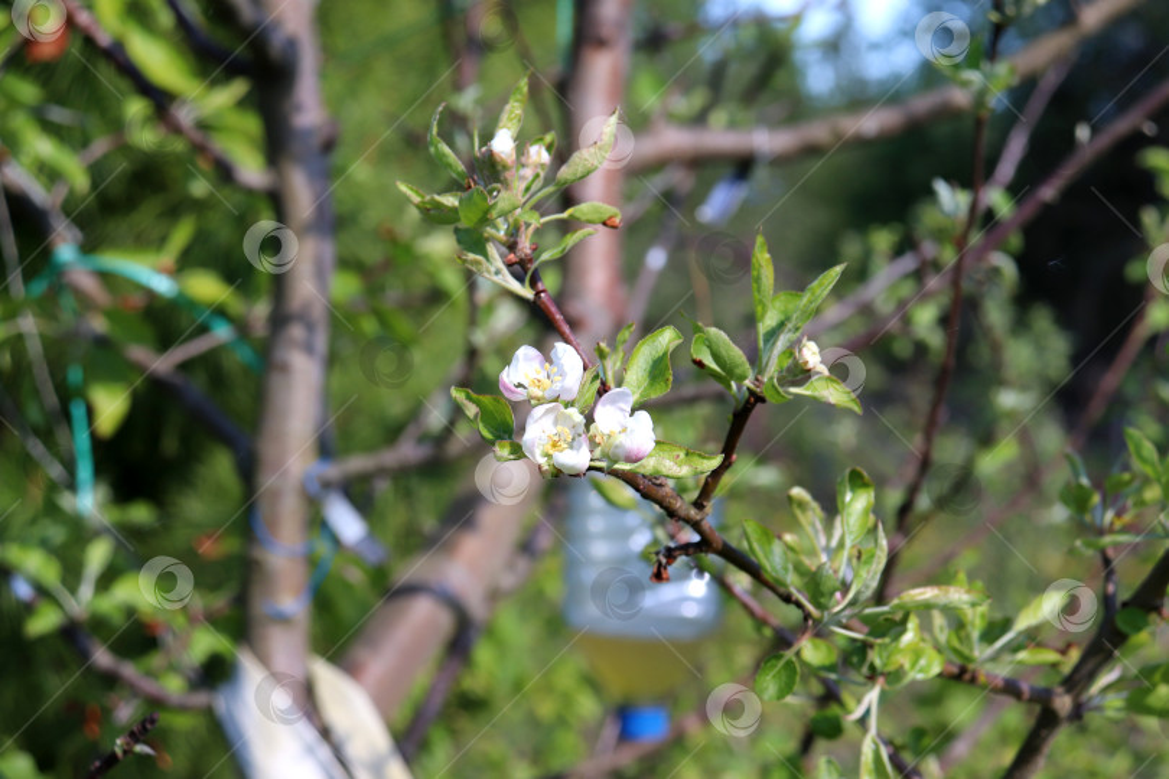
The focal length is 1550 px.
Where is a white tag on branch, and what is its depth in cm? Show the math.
Position in the image: (351, 527)
Edges: (325, 491), (380, 563)
Span in pixels = √((380 − 325)² + (563 − 491)²) = 91 px
True span ≈ 6.1 cm
Distance from the camera = focal length × true span / span in pixels = 1550 × 6.1 / 91 = 103.9 cm
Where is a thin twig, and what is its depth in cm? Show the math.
Position in the image: (950, 336)
Edges: (881, 600), (997, 3)
Span in pixels = √((997 − 881)² + (600 − 3)²) = 608 px
True span ≈ 32.5 cm
Distance from the camera = focal length × true span / span in pixels = 1550 × 32.5 / 608 = 82.9 cm
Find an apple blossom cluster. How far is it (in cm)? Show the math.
Position in the image: (567, 423)
Edges: (504, 368), (640, 460)
Span in pixels = √((640 − 504)² + (460 − 368)²) = 164 px
True span ≈ 6.2 cm
Distance from the camera = focal length × true span / span in pixels = 1550 × 6.2 / 164 = 58.6 cm
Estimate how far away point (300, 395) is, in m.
0.997
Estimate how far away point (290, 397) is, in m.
0.995
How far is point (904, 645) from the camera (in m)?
0.643
